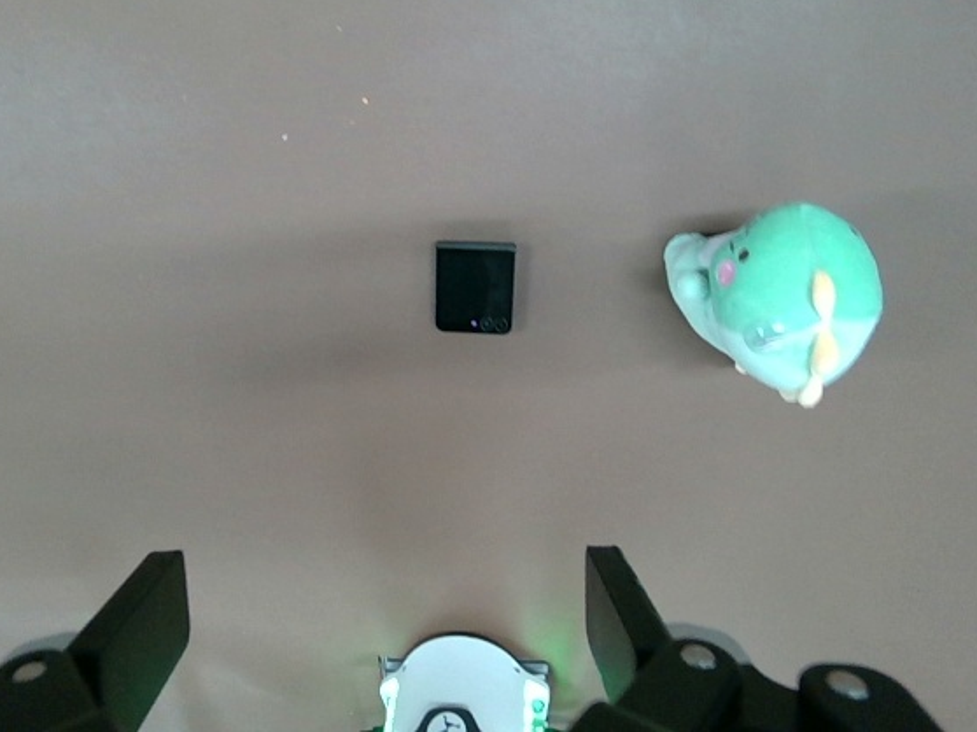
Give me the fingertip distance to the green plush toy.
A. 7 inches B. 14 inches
B
